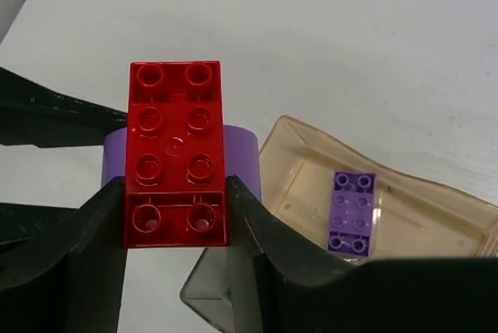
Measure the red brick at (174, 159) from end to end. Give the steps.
Actual span ≈ 5.9 cm
Endpoints: (173, 62), (176, 246)
Span in the image = √((176 - 173)² + (246 - 62)²) = 184 px
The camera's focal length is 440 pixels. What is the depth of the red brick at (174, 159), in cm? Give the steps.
Distance from the camera = focal length × actual span / span in the image = 440 × 5.9 / 184 = 14.1 cm
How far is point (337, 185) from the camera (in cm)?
33.6
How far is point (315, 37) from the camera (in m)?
0.411
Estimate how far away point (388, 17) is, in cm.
38.3
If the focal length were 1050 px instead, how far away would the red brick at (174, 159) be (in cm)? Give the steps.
Distance from the camera = focal length × actual span / span in the image = 1050 × 5.9 / 184 = 33.7 cm
